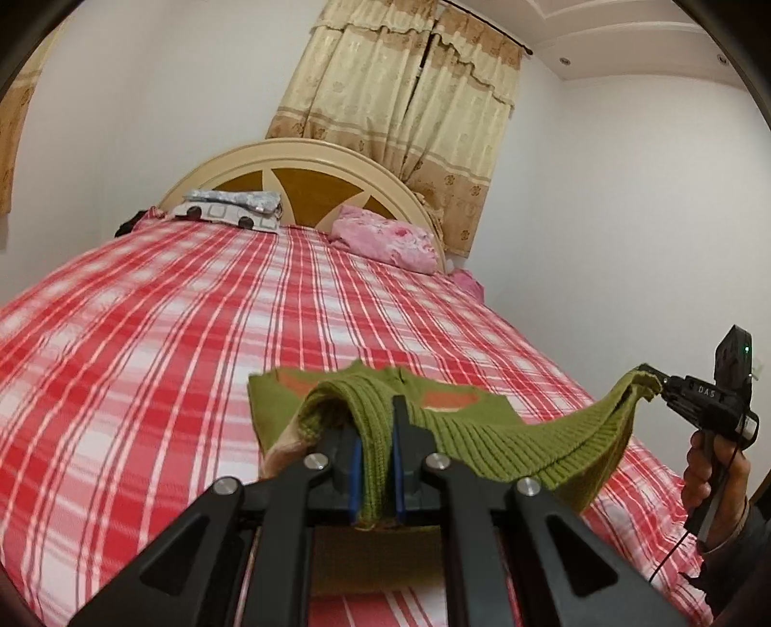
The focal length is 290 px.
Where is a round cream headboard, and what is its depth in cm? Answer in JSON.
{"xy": [317, 177], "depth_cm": 149.4}
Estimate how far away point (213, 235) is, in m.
0.98
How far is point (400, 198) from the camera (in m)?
1.66
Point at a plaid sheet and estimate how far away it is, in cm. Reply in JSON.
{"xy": [126, 358], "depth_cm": 29.6}
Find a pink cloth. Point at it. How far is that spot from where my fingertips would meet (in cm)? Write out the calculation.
Where the fingertips would meet: pixel (376, 405), depth ≈ 13.1 cm
Pink cloth: pixel (360, 231), depth ≈ 137.7 cm
Forward = object depth - fingertip depth = 137.7 - 13.1 = 124.6 cm
Right of the fingertips ≈ -8.2 cm
Down from the fingertips ≈ -50.8 cm
Distance = √(forward² + right² + down²) = √(124.6² + (-8.2)² + (-50.8)²) = 134.8 cm
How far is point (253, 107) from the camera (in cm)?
123.6
